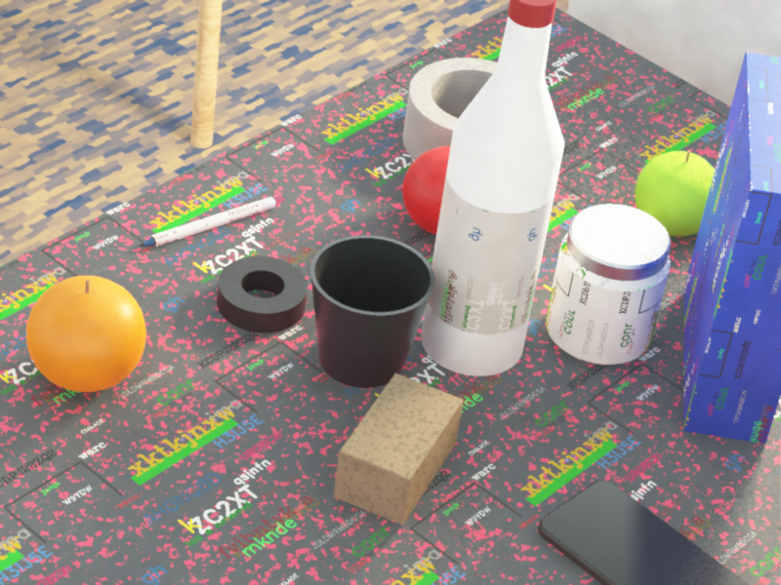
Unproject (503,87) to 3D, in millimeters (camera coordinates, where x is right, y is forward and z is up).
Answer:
(75, 1394, 136)

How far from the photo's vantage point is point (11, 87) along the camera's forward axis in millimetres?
2783

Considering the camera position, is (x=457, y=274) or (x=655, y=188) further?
(x=655, y=188)

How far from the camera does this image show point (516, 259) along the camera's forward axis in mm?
1460

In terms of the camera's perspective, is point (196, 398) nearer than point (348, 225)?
Yes

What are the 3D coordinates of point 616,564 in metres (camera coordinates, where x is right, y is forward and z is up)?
(0.149, 1.385, -0.179)

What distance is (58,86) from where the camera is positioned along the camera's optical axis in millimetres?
2796

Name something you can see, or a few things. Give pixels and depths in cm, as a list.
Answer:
- bottle [496,207]: 142.6 cm

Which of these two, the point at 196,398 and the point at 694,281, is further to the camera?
the point at 694,281

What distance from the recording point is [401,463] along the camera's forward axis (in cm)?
138.4

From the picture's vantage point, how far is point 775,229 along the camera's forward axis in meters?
1.383

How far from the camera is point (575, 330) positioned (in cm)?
153.1

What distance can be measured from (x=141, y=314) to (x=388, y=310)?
7.35 inches

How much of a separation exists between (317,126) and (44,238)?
888mm

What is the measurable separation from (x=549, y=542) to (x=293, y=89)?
1.533 m

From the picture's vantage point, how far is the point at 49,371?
4.705ft

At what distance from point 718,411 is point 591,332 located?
0.109 metres

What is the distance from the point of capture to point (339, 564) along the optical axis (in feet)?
4.493
